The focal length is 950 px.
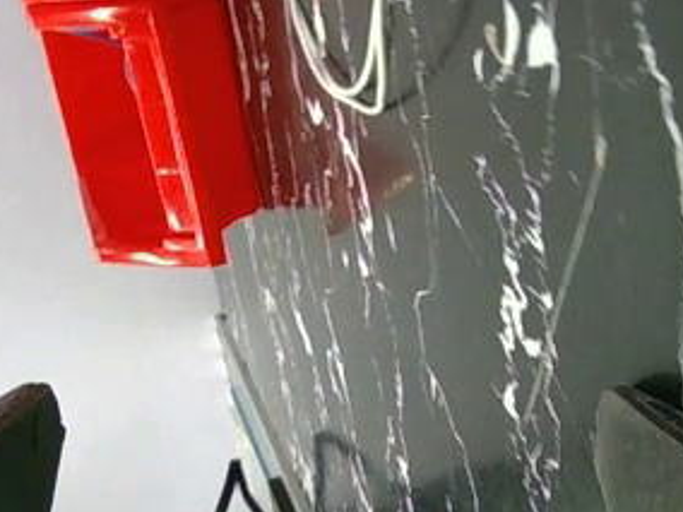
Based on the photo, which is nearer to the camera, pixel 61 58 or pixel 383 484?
pixel 383 484

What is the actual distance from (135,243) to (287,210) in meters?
0.091

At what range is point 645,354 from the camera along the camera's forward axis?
0.452 ft

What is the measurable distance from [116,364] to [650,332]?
74.5cm

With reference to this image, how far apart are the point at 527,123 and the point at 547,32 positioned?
0.060ft

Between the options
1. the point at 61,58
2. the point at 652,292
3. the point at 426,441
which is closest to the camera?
the point at 652,292

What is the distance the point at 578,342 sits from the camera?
0.523 feet

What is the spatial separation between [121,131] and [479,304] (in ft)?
1.327

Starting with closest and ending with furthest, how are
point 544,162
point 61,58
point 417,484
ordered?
point 544,162 < point 417,484 < point 61,58

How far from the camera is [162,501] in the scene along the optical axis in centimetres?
92.3

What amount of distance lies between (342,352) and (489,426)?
0.459 feet

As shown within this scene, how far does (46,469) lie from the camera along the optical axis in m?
0.140

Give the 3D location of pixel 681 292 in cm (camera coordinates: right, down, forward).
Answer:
(4.5, 0.5, 12.5)

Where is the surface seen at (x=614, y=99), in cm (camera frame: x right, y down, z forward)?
(3.7, -2.1, 12.9)

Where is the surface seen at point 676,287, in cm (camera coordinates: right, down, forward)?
(4.5, 0.4, 12.6)

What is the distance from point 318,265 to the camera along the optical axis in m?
0.352

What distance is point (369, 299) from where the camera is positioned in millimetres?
291

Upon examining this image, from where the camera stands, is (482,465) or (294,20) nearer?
(482,465)

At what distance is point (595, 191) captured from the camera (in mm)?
140

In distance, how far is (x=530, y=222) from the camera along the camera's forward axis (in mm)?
165

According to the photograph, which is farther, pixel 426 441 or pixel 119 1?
pixel 119 1

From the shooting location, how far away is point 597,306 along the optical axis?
14.9 cm

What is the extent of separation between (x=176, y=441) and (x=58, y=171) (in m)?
0.294
